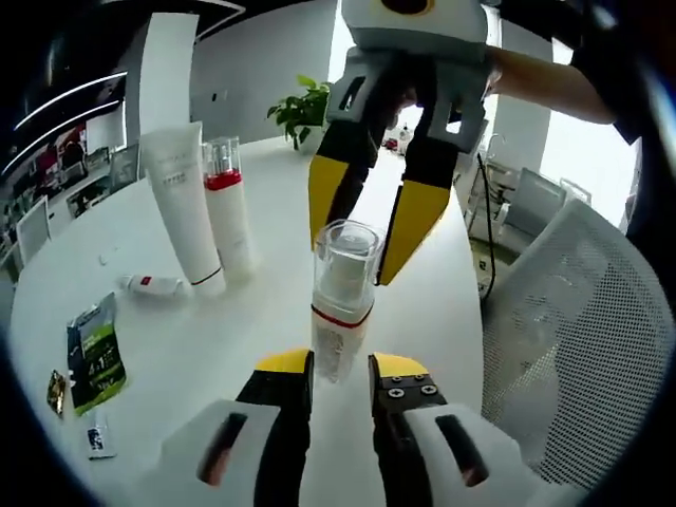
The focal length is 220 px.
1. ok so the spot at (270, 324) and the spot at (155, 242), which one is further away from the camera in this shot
the spot at (155, 242)
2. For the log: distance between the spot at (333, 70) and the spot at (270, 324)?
roughly 2.623 m
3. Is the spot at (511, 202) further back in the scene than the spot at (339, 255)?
yep
